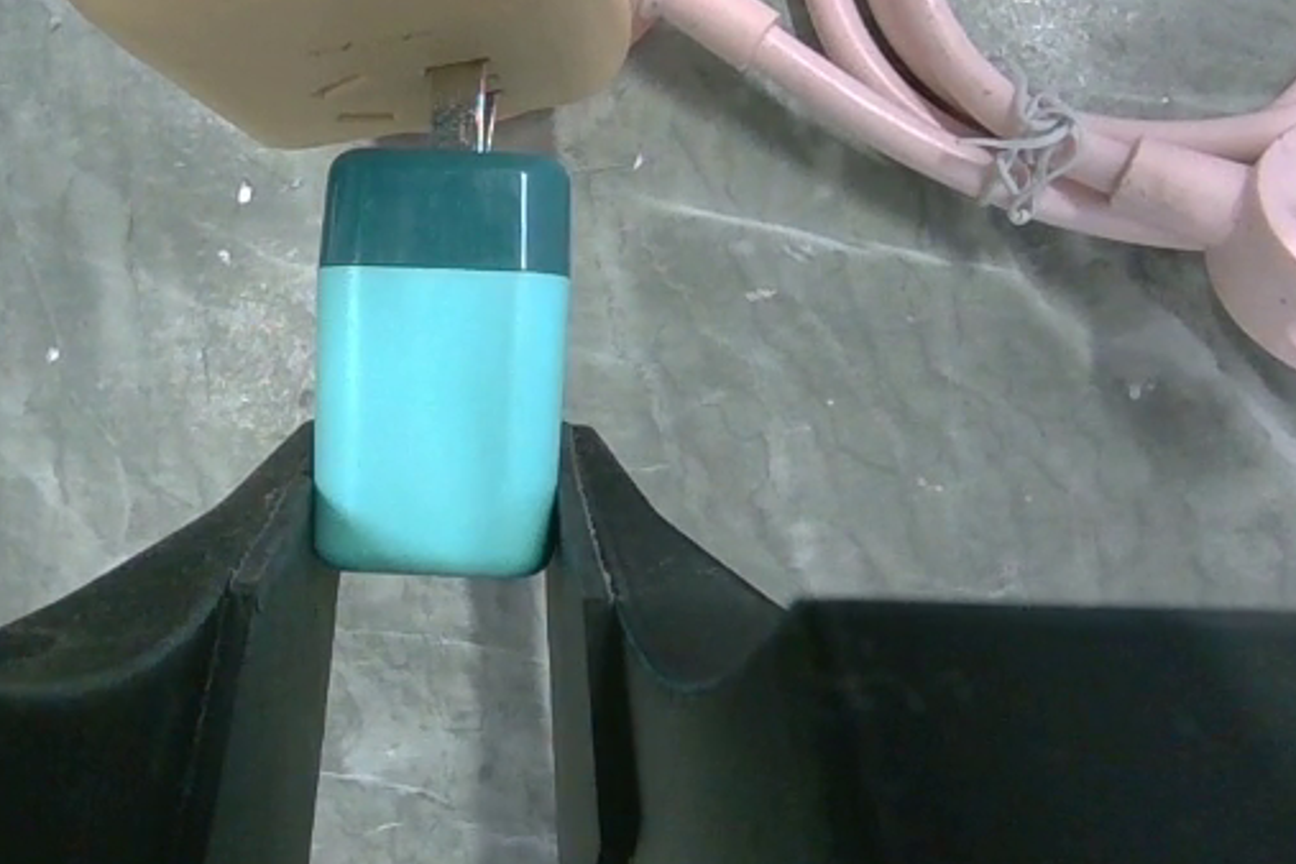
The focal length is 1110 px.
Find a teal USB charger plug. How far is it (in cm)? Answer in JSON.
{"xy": [448, 221], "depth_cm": 11.7}
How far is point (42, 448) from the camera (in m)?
0.195
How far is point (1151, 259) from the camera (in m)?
0.170
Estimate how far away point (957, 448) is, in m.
0.172
